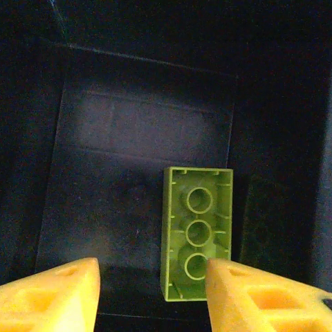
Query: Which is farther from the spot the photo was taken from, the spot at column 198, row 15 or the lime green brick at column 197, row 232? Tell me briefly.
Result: It would be the lime green brick at column 197, row 232.
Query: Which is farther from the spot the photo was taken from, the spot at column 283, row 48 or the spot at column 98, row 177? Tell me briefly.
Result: It would be the spot at column 98, row 177.
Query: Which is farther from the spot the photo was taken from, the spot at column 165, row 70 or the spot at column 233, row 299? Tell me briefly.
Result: It would be the spot at column 165, row 70.
